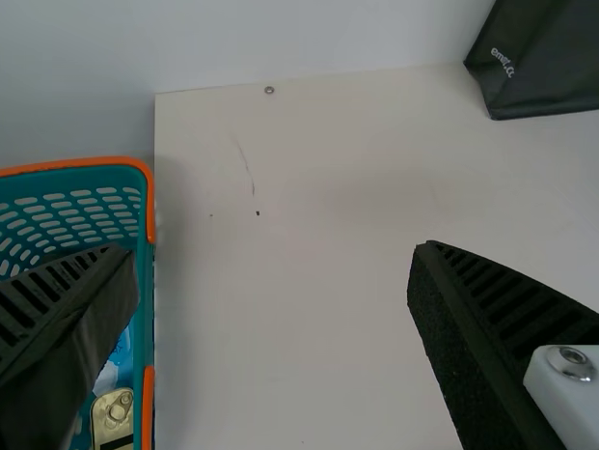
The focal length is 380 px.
farther of point (406, 387) and point (219, 170): point (219, 170)
range offset point (258, 148) behind point (335, 329) (meters): 0.104
closer: point (303, 306) or point (311, 84): point (303, 306)
depth reading for point (63, 44) (meters): 0.464
point (406, 387)–point (258, 148) distance (meters): 0.343
